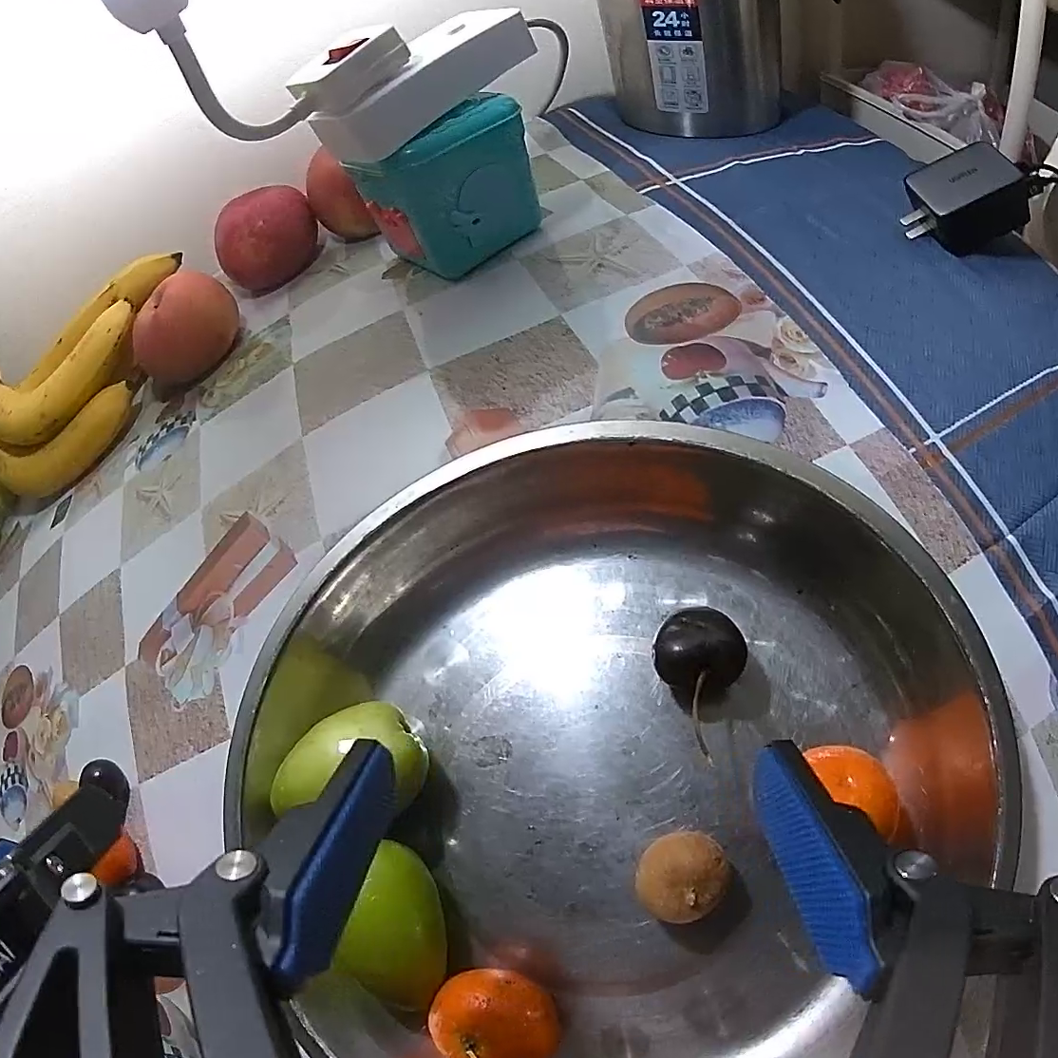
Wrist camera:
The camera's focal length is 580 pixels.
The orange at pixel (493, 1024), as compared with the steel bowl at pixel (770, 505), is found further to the left in the image.
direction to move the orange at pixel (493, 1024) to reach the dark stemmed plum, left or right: right
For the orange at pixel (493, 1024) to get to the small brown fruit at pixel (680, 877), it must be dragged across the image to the right.
